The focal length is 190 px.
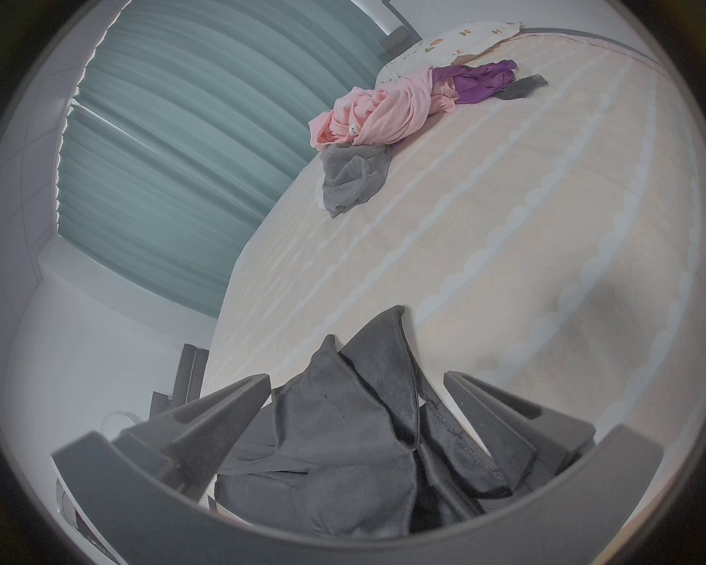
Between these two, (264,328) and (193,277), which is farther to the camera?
(193,277)

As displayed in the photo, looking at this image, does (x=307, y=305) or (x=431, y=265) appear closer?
(x=431, y=265)

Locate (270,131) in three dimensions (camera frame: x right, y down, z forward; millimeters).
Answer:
(-583, -1068, 1060)

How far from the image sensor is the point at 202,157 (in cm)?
102.2

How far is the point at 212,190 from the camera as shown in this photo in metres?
1.224

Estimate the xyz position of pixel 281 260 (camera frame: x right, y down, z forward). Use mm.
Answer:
(-193, -58, 494)

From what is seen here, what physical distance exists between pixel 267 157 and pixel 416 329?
1.572 meters

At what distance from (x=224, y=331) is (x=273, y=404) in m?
0.659

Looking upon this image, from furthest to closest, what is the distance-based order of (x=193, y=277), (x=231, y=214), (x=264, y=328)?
1. (x=193, y=277)
2. (x=231, y=214)
3. (x=264, y=328)

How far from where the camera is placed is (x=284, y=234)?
597mm

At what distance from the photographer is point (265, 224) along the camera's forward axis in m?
1.059

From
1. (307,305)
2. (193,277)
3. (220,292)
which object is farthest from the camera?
(220,292)

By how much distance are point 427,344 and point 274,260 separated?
20.19 inches

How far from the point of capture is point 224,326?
2.461 ft

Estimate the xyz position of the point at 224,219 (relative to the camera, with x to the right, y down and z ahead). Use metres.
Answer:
(-1.116, -0.548, 1.427)

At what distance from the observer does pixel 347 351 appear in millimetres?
184

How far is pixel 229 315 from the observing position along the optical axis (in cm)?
74.2

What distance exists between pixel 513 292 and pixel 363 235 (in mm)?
206

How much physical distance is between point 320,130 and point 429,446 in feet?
1.518

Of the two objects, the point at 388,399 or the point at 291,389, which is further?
the point at 291,389

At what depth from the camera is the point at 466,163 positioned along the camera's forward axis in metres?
0.190

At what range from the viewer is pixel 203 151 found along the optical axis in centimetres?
99.4

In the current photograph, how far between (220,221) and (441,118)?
5.826 feet
